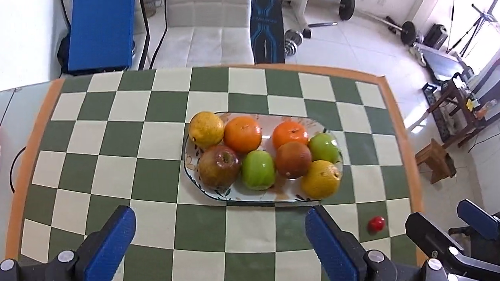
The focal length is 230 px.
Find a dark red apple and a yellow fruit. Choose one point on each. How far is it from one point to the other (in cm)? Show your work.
Dark red apple: pixel (218, 164), depth: about 33.1 cm
Yellow fruit: pixel (320, 183), depth: about 31.8 cm
Gap across the image: about 15.2 cm
Depth gap = 33.1 - 31.8 = 1.3 cm
Total distance = sqrt(gap across the image^2 + depth gap^2) = sqrt(15.2^2 + 1.3^2) = 15.3 cm
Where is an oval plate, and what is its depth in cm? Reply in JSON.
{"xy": [286, 191], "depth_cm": 36.9}
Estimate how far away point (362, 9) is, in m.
1.907
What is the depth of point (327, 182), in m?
0.315
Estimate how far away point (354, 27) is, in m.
1.871
